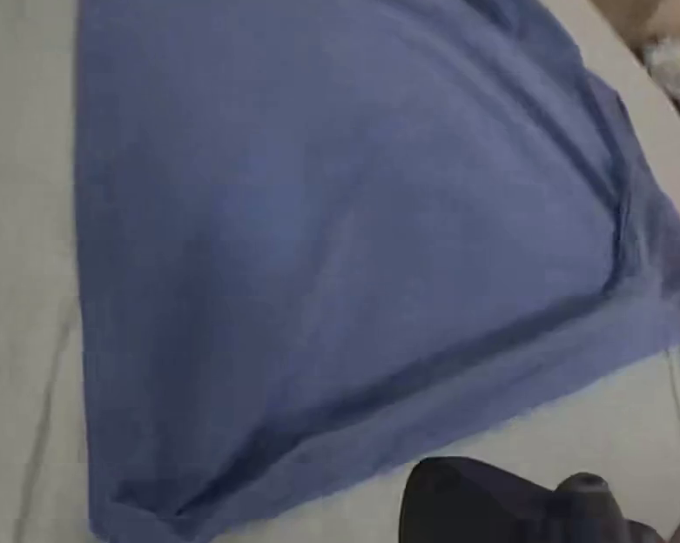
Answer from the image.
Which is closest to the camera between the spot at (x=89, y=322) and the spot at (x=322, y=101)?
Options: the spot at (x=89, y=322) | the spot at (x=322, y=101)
the spot at (x=89, y=322)
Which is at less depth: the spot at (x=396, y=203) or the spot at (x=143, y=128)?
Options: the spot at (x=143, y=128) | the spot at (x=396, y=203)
the spot at (x=143, y=128)
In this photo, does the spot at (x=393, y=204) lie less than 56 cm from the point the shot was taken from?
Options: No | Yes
Yes
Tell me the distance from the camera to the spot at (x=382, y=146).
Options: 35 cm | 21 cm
35 cm
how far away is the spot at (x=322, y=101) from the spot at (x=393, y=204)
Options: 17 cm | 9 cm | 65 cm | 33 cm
9 cm
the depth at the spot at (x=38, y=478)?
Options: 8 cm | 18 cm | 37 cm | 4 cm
18 cm
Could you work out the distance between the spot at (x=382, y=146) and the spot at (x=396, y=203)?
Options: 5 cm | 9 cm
5 cm
